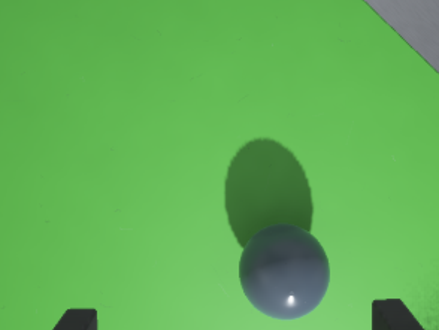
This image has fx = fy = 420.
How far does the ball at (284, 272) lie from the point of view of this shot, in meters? around 0.31 m
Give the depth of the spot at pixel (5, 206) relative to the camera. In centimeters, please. around 37 cm
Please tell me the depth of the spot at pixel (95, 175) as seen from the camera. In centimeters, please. around 37 cm
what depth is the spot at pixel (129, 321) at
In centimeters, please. around 40 cm
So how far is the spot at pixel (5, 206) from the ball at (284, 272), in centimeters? around 24 cm
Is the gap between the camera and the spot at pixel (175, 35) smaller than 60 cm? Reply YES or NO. YES
